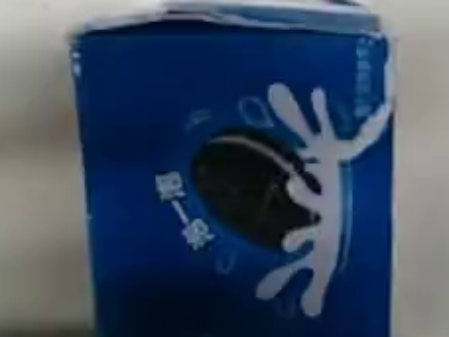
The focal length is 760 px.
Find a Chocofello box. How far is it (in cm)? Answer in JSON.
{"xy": [237, 117], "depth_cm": 12.5}
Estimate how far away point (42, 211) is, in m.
0.200
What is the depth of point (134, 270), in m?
0.135
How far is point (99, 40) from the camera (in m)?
0.125
